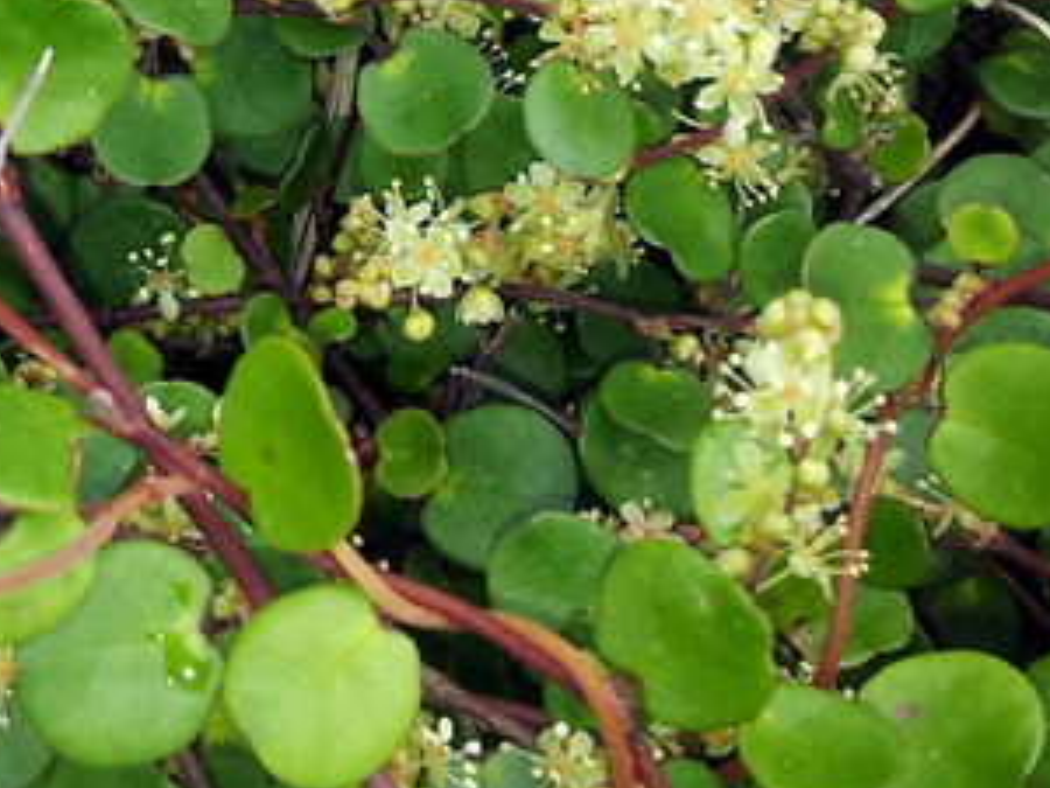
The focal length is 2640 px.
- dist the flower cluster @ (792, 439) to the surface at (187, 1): 5.2 centimeters
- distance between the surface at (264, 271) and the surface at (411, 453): 2.0 centimeters
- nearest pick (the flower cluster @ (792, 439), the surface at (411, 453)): The flower cluster @ (792, 439)
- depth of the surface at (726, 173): 18.9 centimeters
